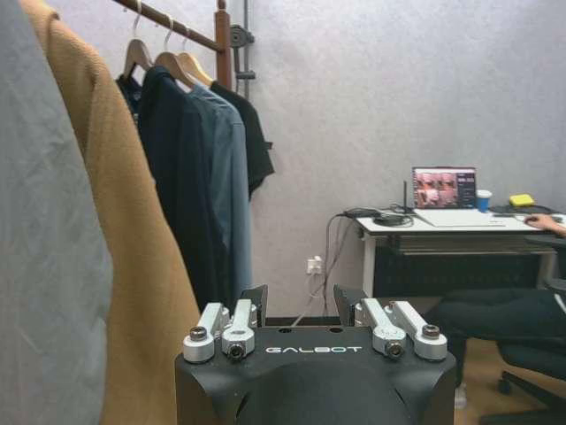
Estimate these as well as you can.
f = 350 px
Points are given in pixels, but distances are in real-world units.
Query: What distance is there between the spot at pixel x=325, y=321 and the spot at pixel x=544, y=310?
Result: ~1.216 m
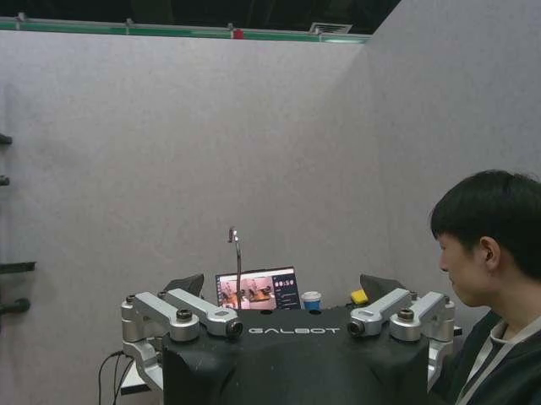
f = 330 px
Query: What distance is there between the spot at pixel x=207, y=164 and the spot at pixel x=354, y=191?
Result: ~0.773 m
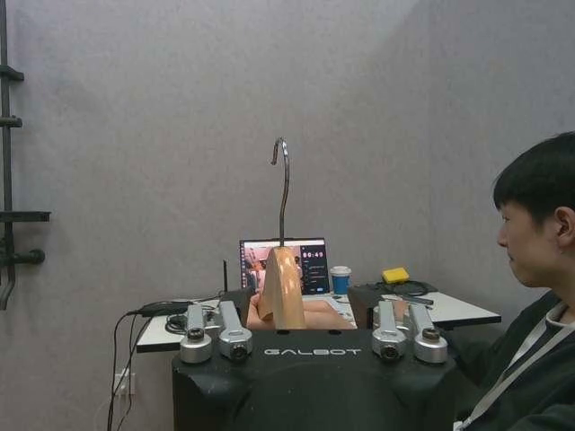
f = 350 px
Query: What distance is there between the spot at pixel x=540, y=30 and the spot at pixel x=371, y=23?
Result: ~0.739 m
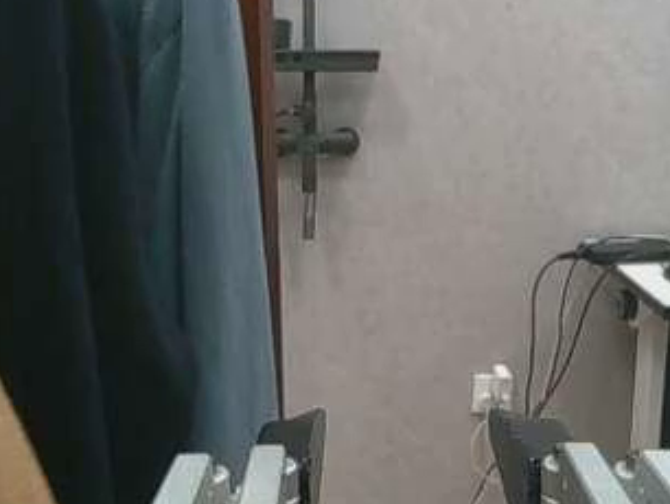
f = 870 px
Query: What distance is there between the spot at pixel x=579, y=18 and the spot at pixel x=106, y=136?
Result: ~1.477 m
